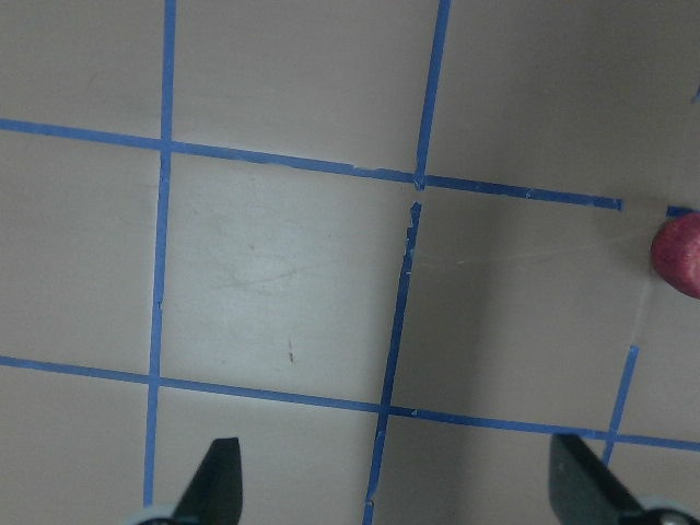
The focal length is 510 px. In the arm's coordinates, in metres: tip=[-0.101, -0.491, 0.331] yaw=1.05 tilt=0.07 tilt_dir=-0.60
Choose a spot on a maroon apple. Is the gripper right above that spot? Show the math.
Maroon apple: at (676, 241)
Spot straight below the gripper: (369, 261)
Gap right in the image ≈ 0.272 m
Gap up in the image ≈ 0.020 m
Image right, in the arm's axes = (cos(yaw), sin(yaw)) = (cos(1.05), sin(1.05)) = (0.498, 0.867)
Image up, in the arm's axes = (-sin(yaw), cos(yaw)) = (-0.867, 0.498)
Move = gap right × image right + gap up × image up = 0.272 × (0.498, 0.867) + 0.020 × (-0.867, 0.498) = (0.118, 0.246) m
Goal = tip + move = (-0.101, -0.491) + (0.118, 0.246) = (0.017, -0.245) m
Length of the move = √(0.118² + 0.246²) = 0.273 m
Lined up (within 0.02 m)? 0.273 ≥ 0.02, so no
